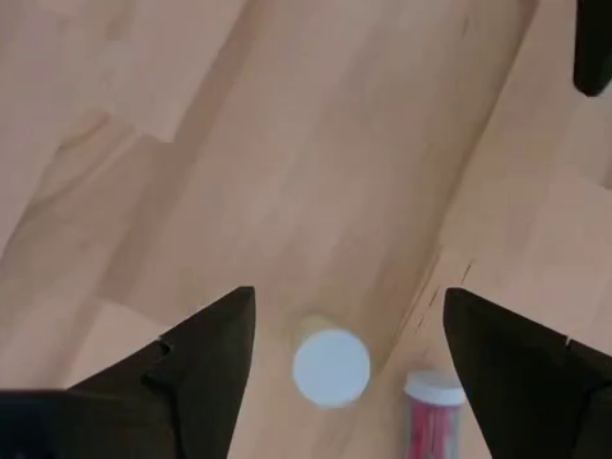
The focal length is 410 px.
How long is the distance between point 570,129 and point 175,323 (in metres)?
0.222

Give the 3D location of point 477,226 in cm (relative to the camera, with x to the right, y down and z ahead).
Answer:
(8.6, -0.2, 20.4)

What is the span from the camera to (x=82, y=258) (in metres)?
0.191

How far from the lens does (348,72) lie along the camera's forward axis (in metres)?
0.206

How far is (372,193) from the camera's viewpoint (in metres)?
0.202

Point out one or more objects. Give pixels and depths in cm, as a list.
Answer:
- white cap [332,367]: 13.3 cm

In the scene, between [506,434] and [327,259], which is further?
[327,259]

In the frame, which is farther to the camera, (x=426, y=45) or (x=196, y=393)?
(x=426, y=45)

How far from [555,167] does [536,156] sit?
1.2cm

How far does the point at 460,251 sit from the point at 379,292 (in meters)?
0.046

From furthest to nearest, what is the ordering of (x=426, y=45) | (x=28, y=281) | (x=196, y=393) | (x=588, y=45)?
(x=426, y=45)
(x=28, y=281)
(x=588, y=45)
(x=196, y=393)

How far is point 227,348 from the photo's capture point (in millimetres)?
81

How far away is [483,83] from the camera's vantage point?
0.688 feet

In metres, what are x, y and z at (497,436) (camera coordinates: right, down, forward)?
(0.038, 0.041, 0.081)

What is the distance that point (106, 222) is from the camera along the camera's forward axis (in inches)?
7.61

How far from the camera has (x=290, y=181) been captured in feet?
0.656

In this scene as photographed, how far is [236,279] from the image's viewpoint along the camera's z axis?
0.640 feet

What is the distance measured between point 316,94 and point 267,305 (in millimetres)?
106
